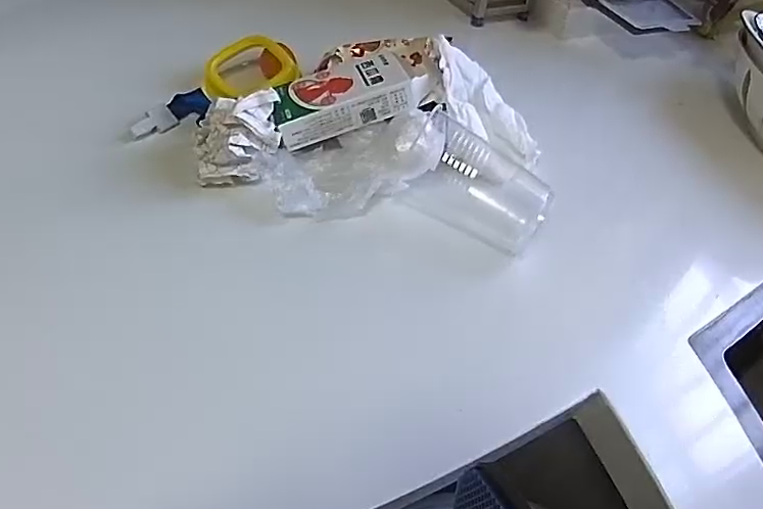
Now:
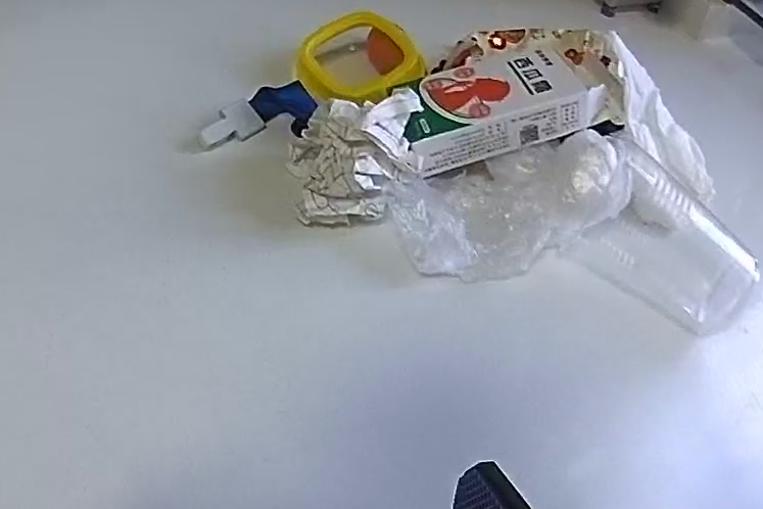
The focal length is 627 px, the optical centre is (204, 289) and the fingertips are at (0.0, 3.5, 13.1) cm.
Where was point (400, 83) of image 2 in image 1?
[277, 85]
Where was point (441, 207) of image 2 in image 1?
[298, 169]
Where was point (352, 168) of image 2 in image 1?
[228, 142]
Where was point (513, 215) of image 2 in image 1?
[352, 172]
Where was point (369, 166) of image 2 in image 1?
[240, 140]
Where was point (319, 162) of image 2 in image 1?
[208, 141]
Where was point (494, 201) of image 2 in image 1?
[339, 164]
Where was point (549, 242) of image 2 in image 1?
[380, 190]
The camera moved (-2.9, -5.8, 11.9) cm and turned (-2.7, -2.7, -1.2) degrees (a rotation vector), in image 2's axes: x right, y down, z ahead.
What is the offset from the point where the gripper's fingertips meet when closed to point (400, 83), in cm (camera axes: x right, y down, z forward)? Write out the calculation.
Match in image 1: (277, 85)
Lens distortion: too large to triangulate
Estimated depth: about 31.4 cm
Right of the camera: about 10.6 cm
Down from the camera: about -11.1 cm
From the fingertips = (right, down, depth) - fingertips = (10.6, -11.1, 31.4) - (0.0, 3.5, 13.1) = (10.6, -14.6, 18.3) cm
Between the fingers? no
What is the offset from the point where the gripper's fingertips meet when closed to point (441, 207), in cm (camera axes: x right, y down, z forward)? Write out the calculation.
Match in image 1: (298, 169)
Lens distortion: too large to triangulate
Estimated depth: about 28.9 cm
Right of the camera: about 11.6 cm
Down from the camera: about -4.0 cm
From the fingertips = (right, down, depth) - fingertips = (11.6, -4.0, 28.9) - (0.0, 3.5, 13.1) = (11.6, -7.5, 15.8) cm
Between the fingers? no
